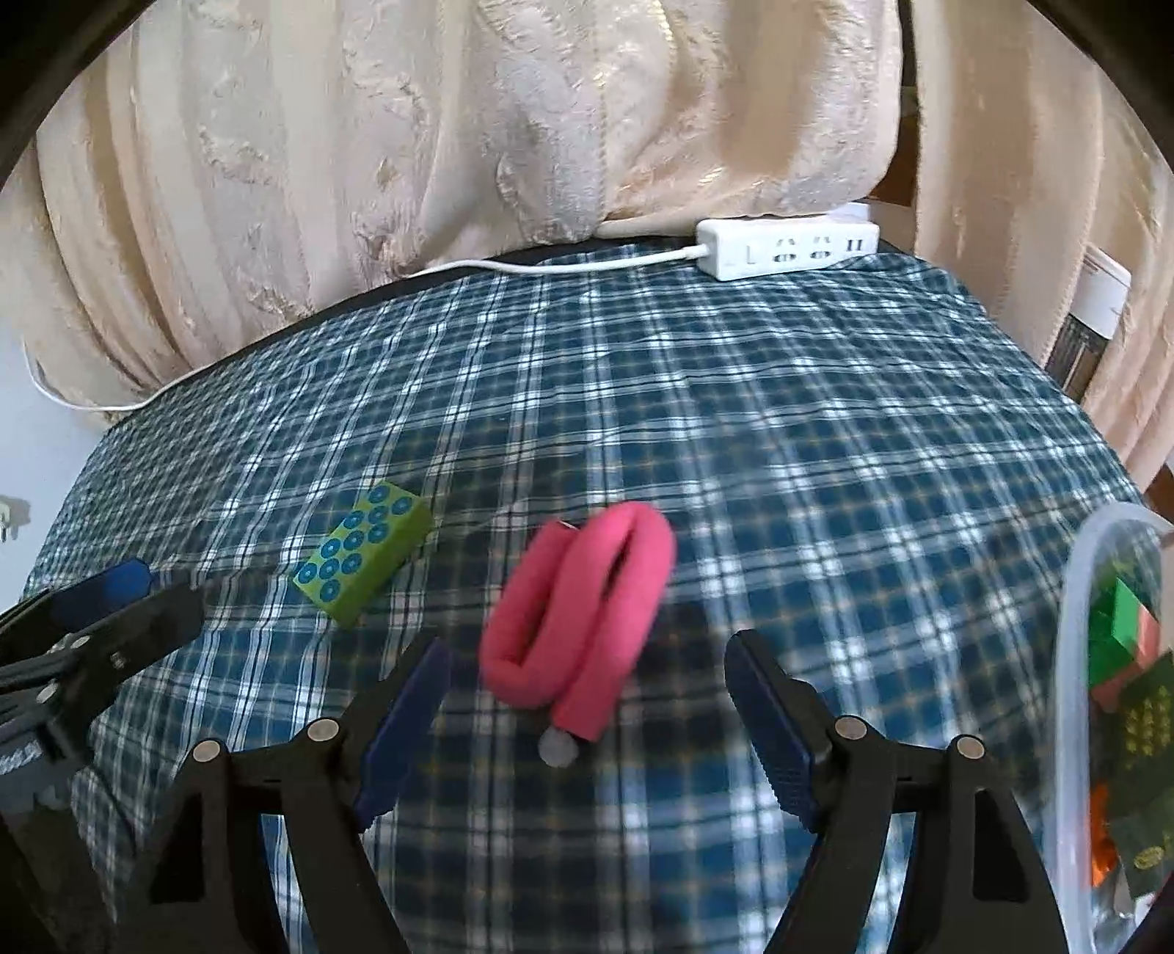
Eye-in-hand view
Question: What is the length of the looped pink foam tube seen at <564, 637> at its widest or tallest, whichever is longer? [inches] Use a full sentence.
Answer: The longest measurement of the looped pink foam tube seen at <564, 637> is around 3 inches.

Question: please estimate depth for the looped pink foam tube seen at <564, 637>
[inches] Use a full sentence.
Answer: The looped pink foam tube seen at <564, 637> is at a depth of 5 inches.

